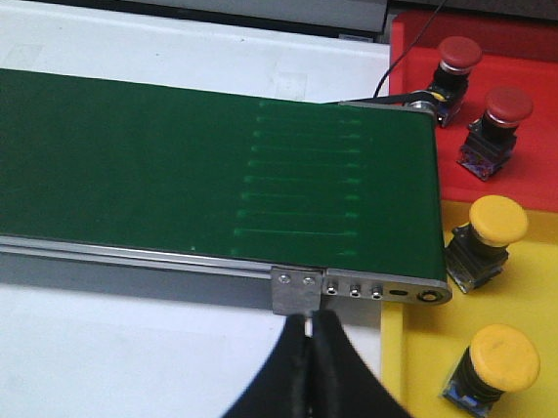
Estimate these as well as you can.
Assuming they are the same real size, which would fill more of this camera's frame, the yellow button located at (504, 357) or the red button located at (461, 54)? Answer in JSON.
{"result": "the yellow button"}

For which would a laser rangefinder at the camera measure a shorter light flight time: the yellow button located at (504, 357) or the red button located at (461, 54)? Answer in JSON.
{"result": "the yellow button"}

